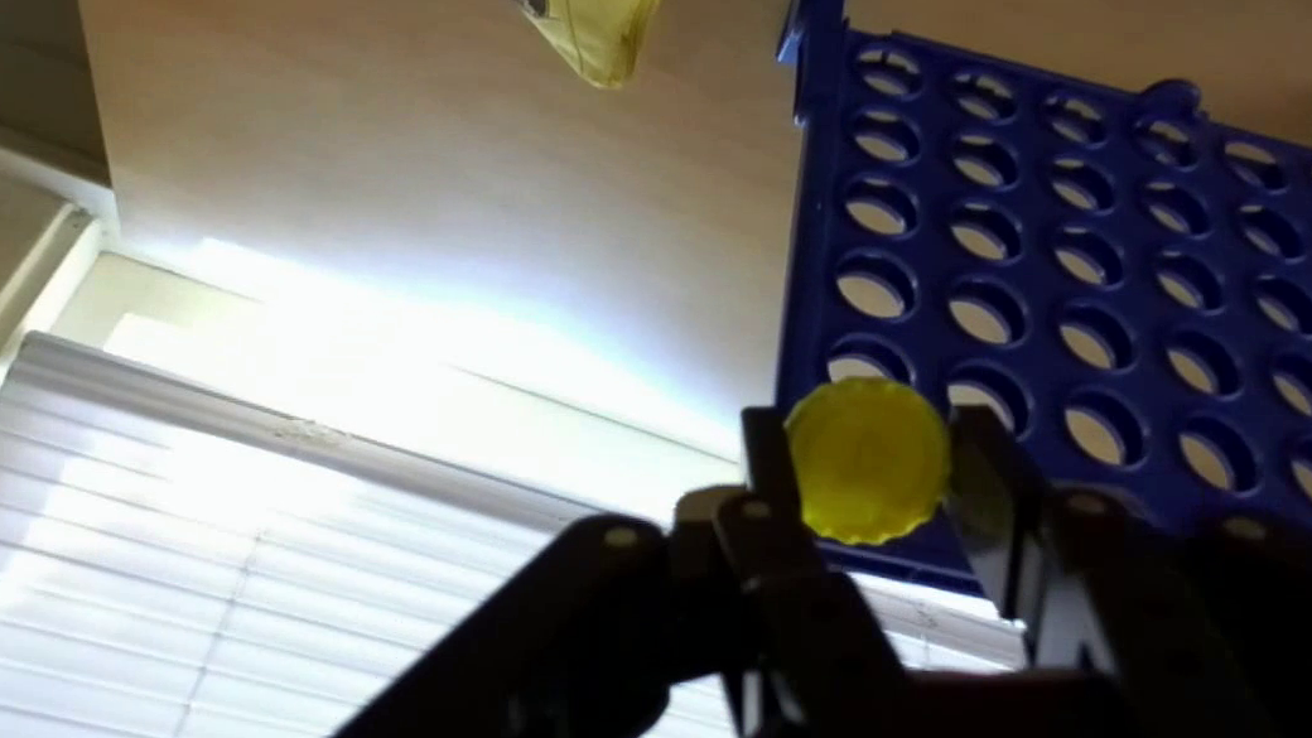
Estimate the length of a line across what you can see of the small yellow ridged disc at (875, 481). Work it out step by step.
Physical size ≈ 3.0 cm
Edges: (856, 378), (887, 540)
Size in pixels = √((887 − 856)² + (540 − 378)²) = 165 px
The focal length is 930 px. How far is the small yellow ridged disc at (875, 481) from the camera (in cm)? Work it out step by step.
Distance from the camera = focal length × physical size / size in pixels = 930 × 3.0 / 165 = 16.9 cm
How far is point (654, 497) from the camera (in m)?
0.764
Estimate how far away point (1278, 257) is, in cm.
30.5
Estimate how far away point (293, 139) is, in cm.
51.0
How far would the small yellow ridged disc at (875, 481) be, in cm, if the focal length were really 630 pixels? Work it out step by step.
Distance from the camera = focal length × physical size / size in pixels = 630 × 3.0 / 165 = 11.5 cm
